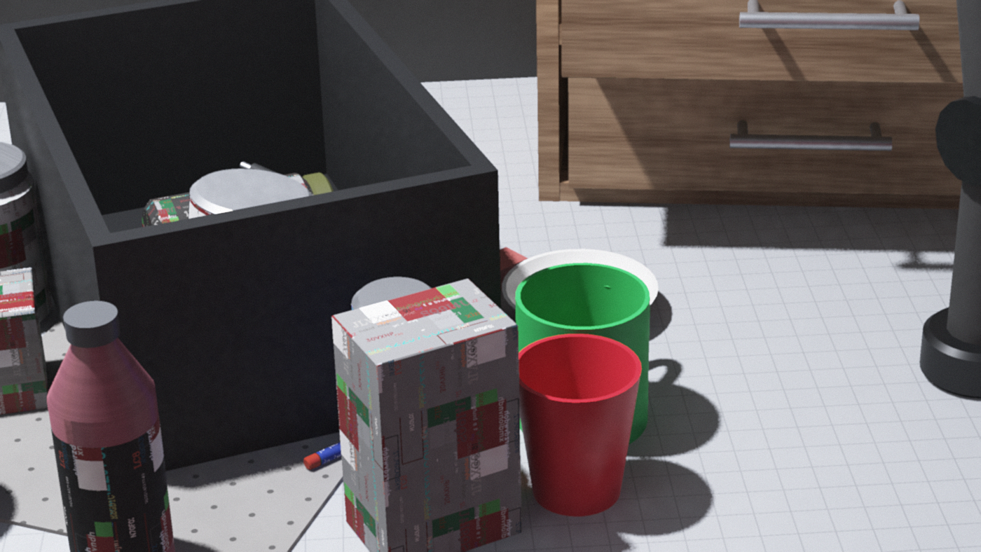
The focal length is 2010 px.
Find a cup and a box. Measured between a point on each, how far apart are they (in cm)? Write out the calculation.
Cup: at (577, 430), depth: about 120.6 cm
Box: at (429, 421), depth: about 116.1 cm
Offset across the image: about 8.8 cm
Depth offset = 120.6 - 116.1 = 4.5 cm
Distance = sqrt(offset across the image^2 + depth offset^2) = sqrt(8.8^2 + 4.5^2) = 9.9 cm
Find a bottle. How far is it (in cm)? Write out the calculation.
Position in the image: (108, 440)
Edges: (52, 436), (159, 423)
Size in pixels = sqrt((159 - 52)^2 + (436 - 423)^2) = 108 px
Physical size: about 6.1 cm
Distance = focal length * physical size / size in pixels = 2010 * 6.1 / 108 = 113.5 cm
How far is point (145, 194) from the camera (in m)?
1.610
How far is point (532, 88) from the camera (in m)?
1.817
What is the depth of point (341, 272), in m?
1.275
